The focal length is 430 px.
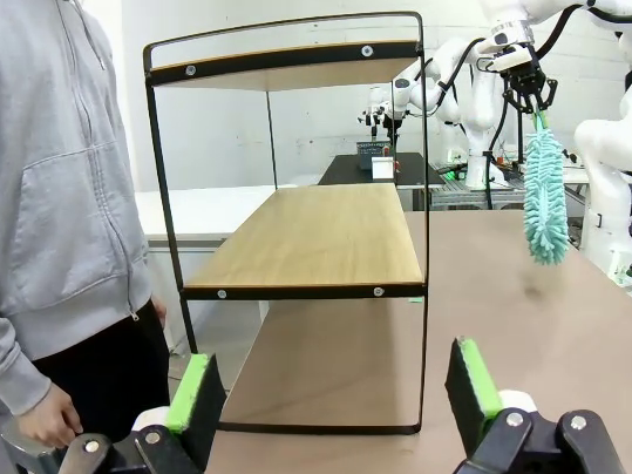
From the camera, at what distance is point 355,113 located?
133.91 inches

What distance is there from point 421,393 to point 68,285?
0.460 meters

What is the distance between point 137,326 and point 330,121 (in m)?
3.017

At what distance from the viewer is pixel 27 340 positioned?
0.458 meters

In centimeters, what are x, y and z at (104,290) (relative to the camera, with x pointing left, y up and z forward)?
(30.6, -7.9, 56.2)

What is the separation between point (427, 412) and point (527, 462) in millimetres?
340

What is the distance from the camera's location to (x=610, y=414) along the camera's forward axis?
1.116ft

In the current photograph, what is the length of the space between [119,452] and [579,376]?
49.2cm

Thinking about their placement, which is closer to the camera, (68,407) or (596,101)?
(68,407)

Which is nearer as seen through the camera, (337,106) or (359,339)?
(359,339)

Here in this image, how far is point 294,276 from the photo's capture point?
34.8 cm

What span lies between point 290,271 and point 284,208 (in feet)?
0.720

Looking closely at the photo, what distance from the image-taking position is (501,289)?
64.2 centimetres

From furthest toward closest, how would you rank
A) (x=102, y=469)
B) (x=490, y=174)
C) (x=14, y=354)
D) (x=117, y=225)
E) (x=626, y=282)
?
1. (x=490, y=174)
2. (x=626, y=282)
3. (x=117, y=225)
4. (x=14, y=354)
5. (x=102, y=469)

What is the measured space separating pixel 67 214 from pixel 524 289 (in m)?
0.695

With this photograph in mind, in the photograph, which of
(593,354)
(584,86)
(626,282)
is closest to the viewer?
(593,354)

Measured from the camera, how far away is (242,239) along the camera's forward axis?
17.63 inches

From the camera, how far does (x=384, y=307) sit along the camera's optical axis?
2.016 feet

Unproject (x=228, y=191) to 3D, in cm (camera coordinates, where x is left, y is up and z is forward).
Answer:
(32.3, 16.6, 153.7)

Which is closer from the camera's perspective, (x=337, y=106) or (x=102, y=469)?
(x=102, y=469)

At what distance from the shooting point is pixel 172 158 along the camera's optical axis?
214.0 centimetres

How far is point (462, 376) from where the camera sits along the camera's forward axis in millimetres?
122

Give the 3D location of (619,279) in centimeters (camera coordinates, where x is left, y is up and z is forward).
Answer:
(-74.2, -10.7, 84.8)
